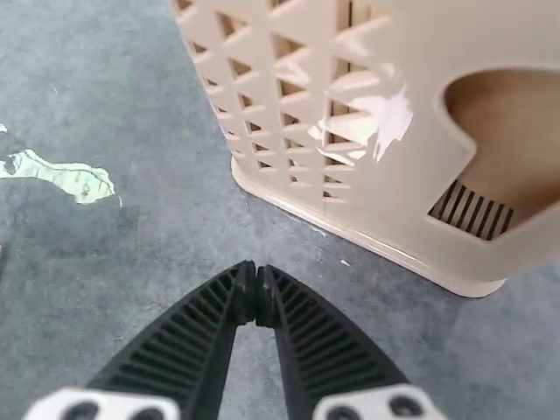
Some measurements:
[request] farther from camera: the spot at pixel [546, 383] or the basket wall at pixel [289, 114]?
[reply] spot at pixel [546, 383]
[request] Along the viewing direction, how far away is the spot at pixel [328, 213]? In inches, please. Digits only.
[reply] 7.2
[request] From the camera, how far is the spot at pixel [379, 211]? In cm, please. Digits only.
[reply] 15.1
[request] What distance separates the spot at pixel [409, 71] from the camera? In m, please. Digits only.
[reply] 0.080
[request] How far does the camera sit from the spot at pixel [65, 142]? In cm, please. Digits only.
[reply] 21.9
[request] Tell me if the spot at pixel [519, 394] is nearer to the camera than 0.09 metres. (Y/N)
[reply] N
